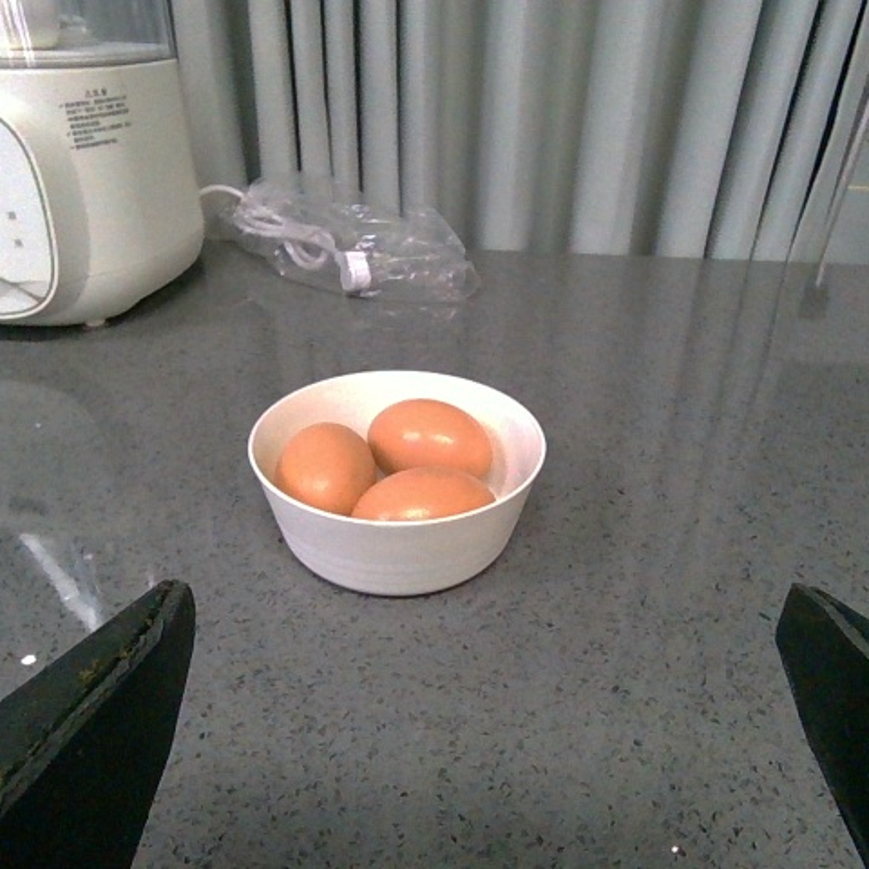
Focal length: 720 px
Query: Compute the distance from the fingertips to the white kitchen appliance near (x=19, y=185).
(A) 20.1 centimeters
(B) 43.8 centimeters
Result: (B) 43.8 centimeters
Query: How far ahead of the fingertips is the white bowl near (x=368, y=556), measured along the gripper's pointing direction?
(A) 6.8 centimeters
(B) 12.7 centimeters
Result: (B) 12.7 centimeters
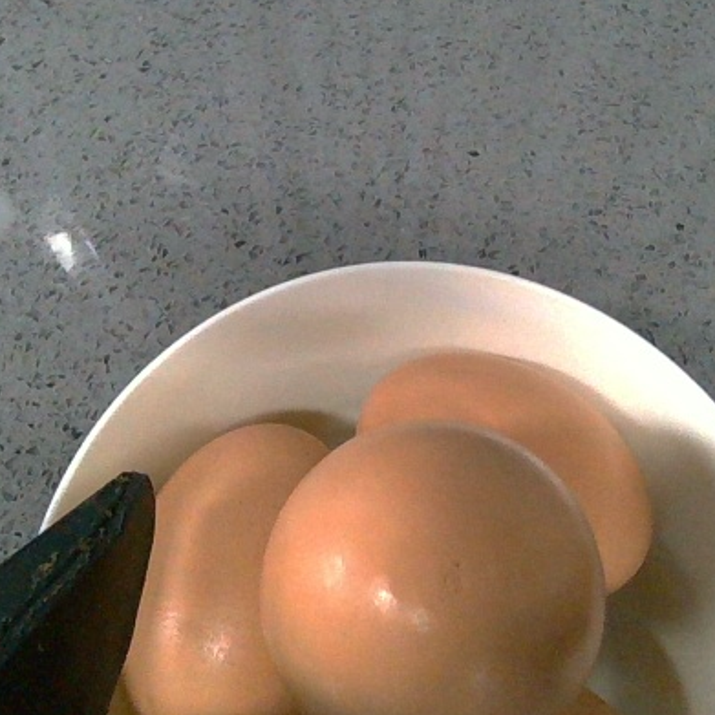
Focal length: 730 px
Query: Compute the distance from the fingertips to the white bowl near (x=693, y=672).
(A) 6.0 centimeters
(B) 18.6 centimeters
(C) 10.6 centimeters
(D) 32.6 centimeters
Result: (A) 6.0 centimeters
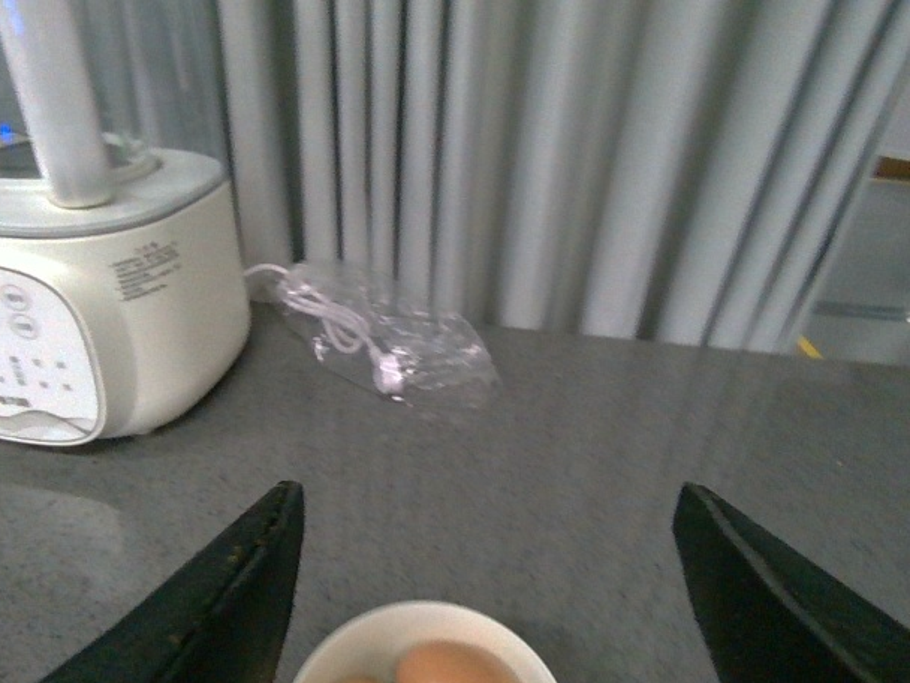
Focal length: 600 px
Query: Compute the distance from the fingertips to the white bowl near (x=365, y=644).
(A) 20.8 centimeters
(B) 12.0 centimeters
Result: (A) 20.8 centimeters
